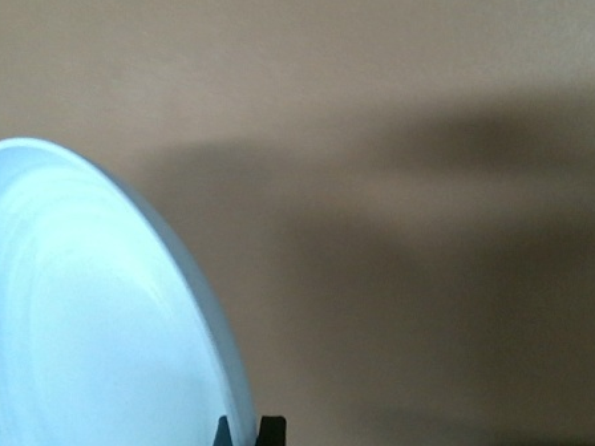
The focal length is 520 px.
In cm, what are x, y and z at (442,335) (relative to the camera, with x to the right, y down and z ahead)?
(7.3, 5.7, 25.8)

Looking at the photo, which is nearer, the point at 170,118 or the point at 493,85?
the point at 493,85

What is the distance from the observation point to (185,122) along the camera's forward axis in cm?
30.9

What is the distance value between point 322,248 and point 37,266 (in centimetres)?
14.1

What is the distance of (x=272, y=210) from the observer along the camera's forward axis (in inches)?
11.48

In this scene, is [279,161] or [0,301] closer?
[0,301]

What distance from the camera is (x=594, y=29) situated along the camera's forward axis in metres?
0.20

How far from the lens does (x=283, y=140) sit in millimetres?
278

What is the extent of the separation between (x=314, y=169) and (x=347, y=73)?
5.1 cm

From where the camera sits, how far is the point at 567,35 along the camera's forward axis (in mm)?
203

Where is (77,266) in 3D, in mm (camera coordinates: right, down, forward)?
(-89, 18, 205)

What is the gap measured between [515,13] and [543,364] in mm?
153

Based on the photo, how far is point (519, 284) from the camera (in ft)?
0.77

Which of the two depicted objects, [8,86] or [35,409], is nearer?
[35,409]

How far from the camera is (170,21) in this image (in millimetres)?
297

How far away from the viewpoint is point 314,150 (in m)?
0.27

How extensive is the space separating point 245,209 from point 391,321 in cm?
10.5

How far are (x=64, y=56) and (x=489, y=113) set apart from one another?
0.28m

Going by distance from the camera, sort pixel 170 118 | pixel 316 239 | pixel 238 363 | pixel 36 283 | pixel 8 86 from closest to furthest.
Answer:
pixel 238 363 → pixel 36 283 → pixel 316 239 → pixel 170 118 → pixel 8 86

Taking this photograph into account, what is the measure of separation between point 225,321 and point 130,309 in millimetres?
69

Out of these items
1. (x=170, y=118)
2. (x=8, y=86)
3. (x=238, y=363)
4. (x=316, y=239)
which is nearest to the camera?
(x=238, y=363)

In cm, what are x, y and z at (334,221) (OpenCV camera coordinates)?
(1.9, -0.1, 27.4)

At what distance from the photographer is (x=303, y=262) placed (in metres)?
0.29
